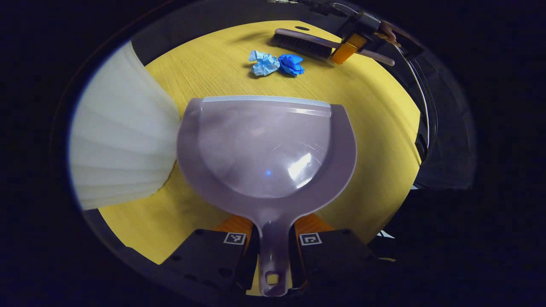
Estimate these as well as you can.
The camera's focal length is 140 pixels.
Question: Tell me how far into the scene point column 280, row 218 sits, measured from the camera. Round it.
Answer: Along the camera's viewing axis, point column 280, row 218 is 0.11 metres out.

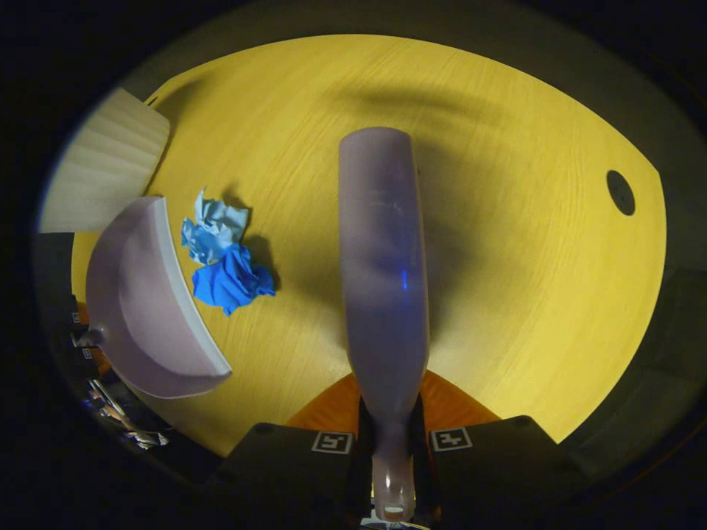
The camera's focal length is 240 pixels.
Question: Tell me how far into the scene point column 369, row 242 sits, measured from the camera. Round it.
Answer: Along the camera's viewing axis, point column 369, row 242 is 0.10 metres out.

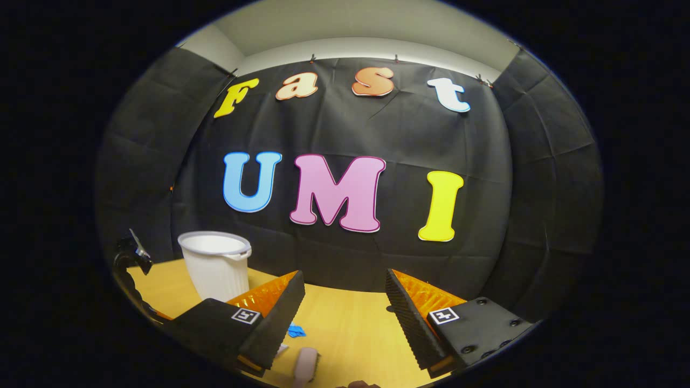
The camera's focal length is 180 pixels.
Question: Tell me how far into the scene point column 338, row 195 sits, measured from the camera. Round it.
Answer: Along the camera's viewing axis, point column 338, row 195 is 0.56 metres out.

